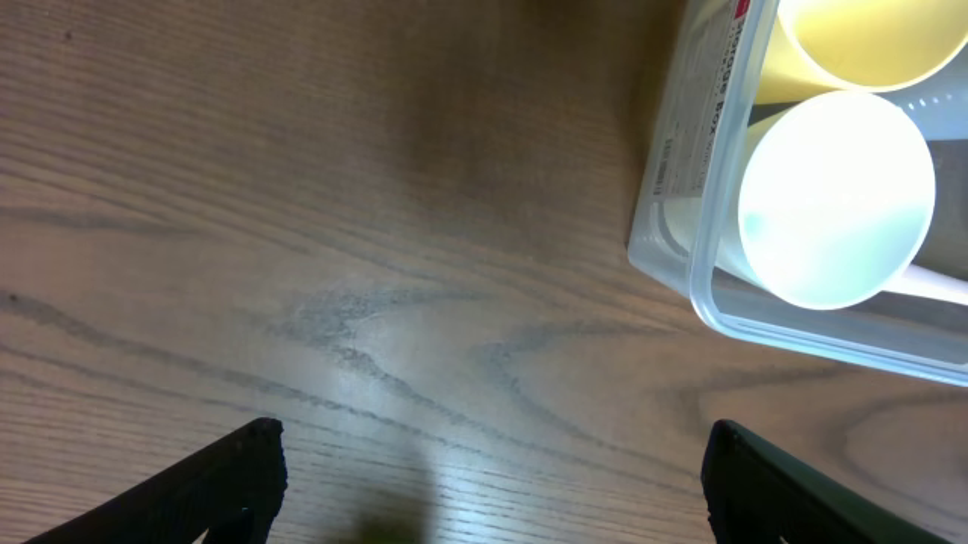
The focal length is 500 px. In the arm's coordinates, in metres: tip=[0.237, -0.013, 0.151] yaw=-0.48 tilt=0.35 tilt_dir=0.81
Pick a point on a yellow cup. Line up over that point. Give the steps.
Yellow cup: at (868, 46)
Where the gripper would land: (454, 303)
Error right in the image: about 0.161 m
Error up in the image: about 0.115 m
Image right, in the arm's axes = (cos(yaw), sin(yaw)) = (cos(-0.48), sin(-0.48)) = (0.887, -0.462)
Image up, in the arm's axes = (-sin(yaw), cos(yaw)) = (0.462, 0.887)
Move = error right * image right + error up * image up = 0.161 * (0.887, -0.462) + 0.115 * (0.462, 0.887) = (0.196, 0.028) m
Target = tip + move = (0.237, -0.013) + (0.196, 0.028) = (0.433, 0.015) m
Length of the move = sqrt(0.196^2 + 0.028^2) = 0.198 m
Lined up already (within 0.02 m)? 0.198 >= 0.02, so no
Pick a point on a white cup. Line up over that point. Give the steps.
White cup: at (832, 206)
Where the gripper would land: (454, 303)
Error right in the image: about 0.139 m
Error up in the image: about 0.051 m
Image right, in the arm's axes = (cos(yaw), sin(yaw)) = (cos(-0.48), sin(-0.48)) = (0.887, -0.462)
Image up, in the arm's axes = (-sin(yaw), cos(yaw)) = (0.462, 0.887)
Move = error right * image right + error up * image up = 0.139 * (0.887, -0.462) + 0.051 * (0.462, 0.887) = (0.147, -0.019) m
Target = tip + move = (0.237, -0.013) + (0.147, -0.019) = (0.384, -0.032) m
Length of the move = sqrt(0.147^2 + (-0.019)^2) = 0.148 m
Lined up already (within 0.02 m)? 0.148 >= 0.02, so no
